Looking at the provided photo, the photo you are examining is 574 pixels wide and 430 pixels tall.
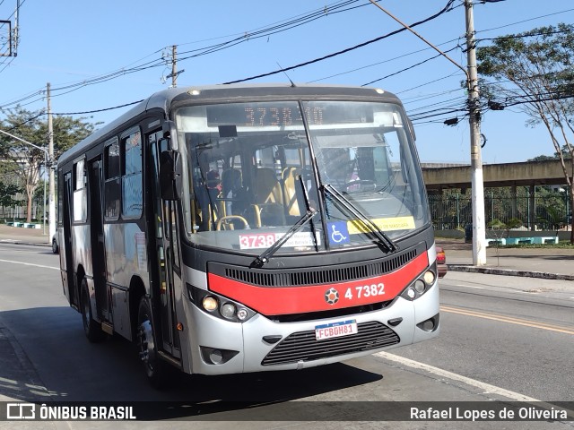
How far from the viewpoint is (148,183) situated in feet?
23.0

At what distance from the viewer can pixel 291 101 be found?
6559 mm

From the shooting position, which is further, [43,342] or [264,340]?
[43,342]

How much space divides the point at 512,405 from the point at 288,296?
2.14 metres

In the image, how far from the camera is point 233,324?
18.9 ft

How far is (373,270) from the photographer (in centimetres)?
620

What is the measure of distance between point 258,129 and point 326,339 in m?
1.93

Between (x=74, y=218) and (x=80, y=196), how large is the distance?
0.61 metres

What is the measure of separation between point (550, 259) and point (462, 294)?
37.4ft

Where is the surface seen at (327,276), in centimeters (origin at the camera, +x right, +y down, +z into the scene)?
(34, 51, 601)

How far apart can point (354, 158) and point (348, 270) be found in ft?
3.59

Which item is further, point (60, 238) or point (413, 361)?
point (60, 238)

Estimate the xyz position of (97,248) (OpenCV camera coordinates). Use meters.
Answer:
(-2.49, 0.44, 9.46)

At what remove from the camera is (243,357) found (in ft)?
19.0

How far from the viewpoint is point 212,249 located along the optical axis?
5.89 meters

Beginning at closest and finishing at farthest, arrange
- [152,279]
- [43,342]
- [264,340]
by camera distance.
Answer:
1. [264,340]
2. [152,279]
3. [43,342]

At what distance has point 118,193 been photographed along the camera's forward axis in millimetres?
8172

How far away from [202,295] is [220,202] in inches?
32.4

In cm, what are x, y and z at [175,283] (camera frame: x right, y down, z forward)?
(-96, 59, 618)

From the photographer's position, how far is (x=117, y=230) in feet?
27.0

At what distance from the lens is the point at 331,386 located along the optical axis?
7023 mm

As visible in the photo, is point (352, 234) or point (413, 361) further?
point (413, 361)

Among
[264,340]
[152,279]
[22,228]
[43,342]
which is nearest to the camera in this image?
[264,340]
